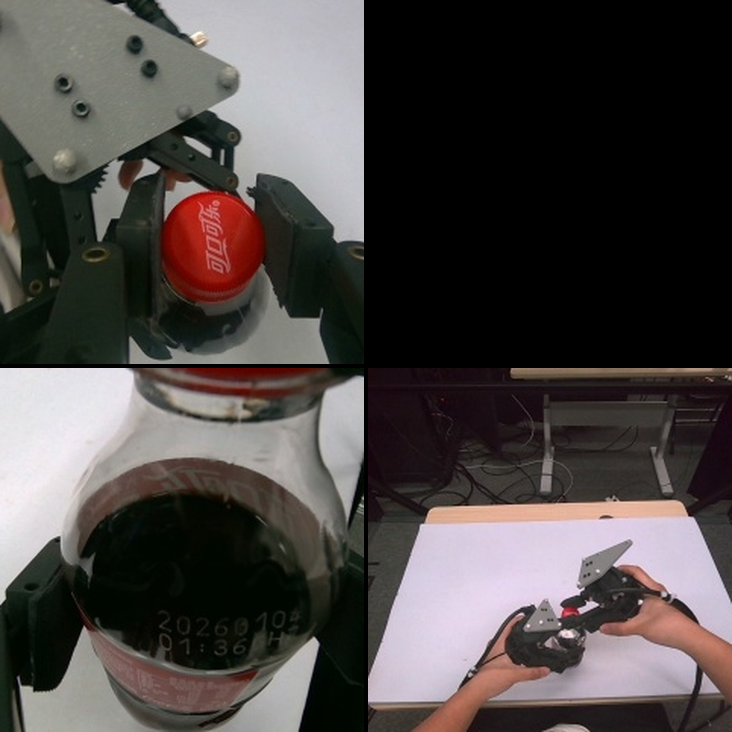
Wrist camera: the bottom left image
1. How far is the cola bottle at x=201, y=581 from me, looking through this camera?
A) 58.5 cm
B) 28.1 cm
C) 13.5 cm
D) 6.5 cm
D
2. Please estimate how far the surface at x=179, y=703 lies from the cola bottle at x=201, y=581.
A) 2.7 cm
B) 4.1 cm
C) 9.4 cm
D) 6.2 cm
B
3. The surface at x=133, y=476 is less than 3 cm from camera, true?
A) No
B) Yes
A
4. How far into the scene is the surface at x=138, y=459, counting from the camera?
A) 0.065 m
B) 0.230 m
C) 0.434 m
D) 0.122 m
A
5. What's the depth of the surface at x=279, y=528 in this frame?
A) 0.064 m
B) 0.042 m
A
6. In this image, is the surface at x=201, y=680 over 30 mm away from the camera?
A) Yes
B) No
A
